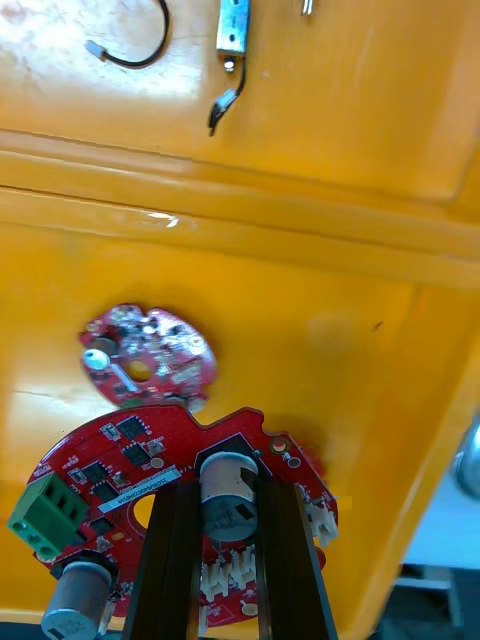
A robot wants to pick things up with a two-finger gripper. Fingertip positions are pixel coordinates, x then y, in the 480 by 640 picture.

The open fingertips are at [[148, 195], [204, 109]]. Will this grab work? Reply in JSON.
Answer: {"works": false, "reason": "finger_hits_object"}

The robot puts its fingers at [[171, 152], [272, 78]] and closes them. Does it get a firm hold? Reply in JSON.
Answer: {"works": true}

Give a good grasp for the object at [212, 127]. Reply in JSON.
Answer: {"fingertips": [[197, 97], [242, 135]]}

